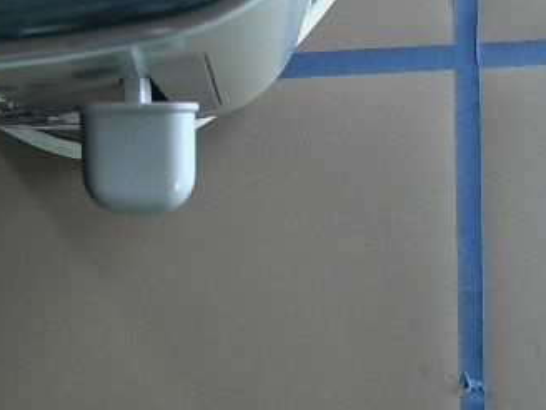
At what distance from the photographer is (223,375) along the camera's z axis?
0.320m

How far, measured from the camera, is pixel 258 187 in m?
0.320

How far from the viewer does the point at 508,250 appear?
323mm

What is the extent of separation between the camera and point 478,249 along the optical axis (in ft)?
1.060

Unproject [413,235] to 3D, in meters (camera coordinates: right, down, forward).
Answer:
(0.057, 0.013, 0.322)

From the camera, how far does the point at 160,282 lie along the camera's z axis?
31.9cm

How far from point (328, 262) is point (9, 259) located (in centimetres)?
13.3

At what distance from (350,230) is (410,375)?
6.6cm

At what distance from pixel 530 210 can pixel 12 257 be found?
0.214m

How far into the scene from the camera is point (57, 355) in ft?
1.044

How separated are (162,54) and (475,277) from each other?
20.4 cm

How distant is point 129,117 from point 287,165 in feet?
0.474

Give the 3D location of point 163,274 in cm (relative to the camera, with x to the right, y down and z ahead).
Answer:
(-4.5, 2.9, 31.9)

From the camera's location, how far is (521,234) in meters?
0.324

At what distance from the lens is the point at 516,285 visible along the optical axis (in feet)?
1.062

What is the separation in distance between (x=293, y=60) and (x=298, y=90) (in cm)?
1.2

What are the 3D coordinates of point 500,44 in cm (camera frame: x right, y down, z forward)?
(9.0, -6.4, 32.3)

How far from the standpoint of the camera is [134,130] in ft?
0.597
